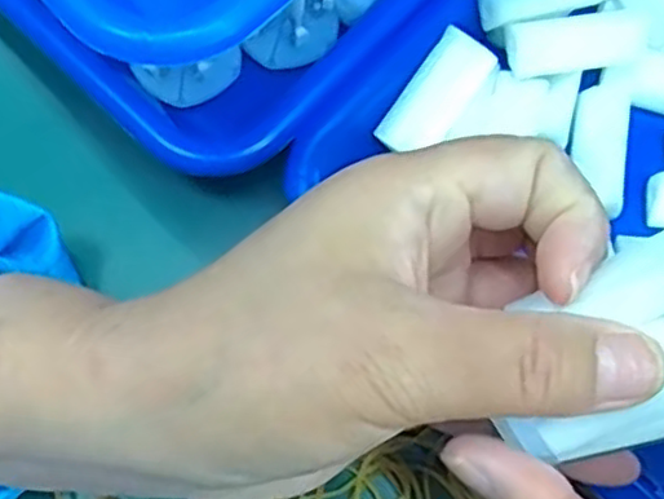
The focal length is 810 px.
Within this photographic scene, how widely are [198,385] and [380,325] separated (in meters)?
0.041

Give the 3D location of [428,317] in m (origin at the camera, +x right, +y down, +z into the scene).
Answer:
(0.020, 0.014, 0.168)

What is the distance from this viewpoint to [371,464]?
263 millimetres

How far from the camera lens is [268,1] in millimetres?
195

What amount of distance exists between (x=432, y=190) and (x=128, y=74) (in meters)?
0.148

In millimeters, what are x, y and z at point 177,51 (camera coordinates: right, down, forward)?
(-37, -47, 192)

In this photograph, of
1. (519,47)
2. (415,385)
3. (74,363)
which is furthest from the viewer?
(519,47)

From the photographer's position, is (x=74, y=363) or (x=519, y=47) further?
(x=519, y=47)

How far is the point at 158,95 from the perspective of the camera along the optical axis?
28.6 cm

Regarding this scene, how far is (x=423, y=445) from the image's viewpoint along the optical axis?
0.878 ft

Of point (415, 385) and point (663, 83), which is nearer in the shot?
point (415, 385)

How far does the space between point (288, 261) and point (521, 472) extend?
2.79 inches

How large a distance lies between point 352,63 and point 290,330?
13.4 cm

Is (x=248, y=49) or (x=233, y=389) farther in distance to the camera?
(x=248, y=49)

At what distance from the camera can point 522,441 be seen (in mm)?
189

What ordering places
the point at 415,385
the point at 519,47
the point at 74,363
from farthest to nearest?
the point at 519,47 → the point at 74,363 → the point at 415,385

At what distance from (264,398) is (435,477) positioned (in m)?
0.118

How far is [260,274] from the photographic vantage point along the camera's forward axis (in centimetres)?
17.9

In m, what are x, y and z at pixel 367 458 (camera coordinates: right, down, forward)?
(0.012, 0.068, 0.263)

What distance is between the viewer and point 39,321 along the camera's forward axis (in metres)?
0.195

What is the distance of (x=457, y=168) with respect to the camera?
0.189 m

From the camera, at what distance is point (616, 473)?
21.5cm

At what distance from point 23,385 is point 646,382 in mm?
139
